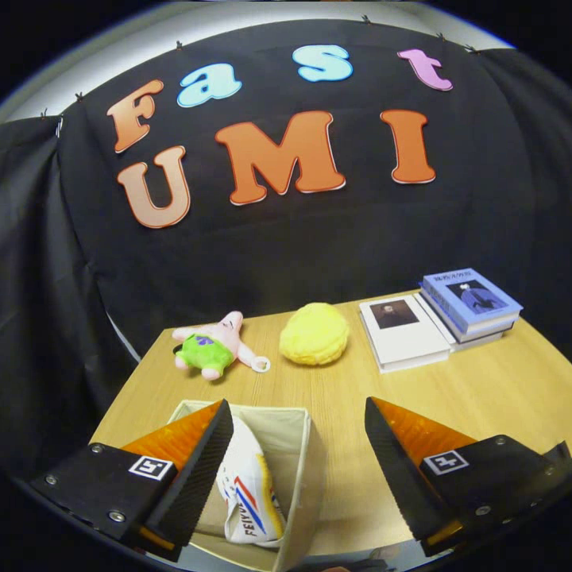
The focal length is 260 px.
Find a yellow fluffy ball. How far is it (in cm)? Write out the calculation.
Position in the image: (314, 333)
Edges: (280, 334), (348, 334)
Size in the image = 348 - 280 = 68 px
Real size ≈ 14.4 cm
Depth = focal length · real size / size in the image = 260 · 14.4 / 68 = 55.1 cm
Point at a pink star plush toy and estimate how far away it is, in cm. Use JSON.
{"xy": [214, 344], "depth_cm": 56.5}
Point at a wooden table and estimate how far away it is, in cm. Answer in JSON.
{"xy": [496, 389], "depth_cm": 35.2}
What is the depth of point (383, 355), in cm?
49.5
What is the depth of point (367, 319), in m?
0.635
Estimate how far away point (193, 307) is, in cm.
93.3
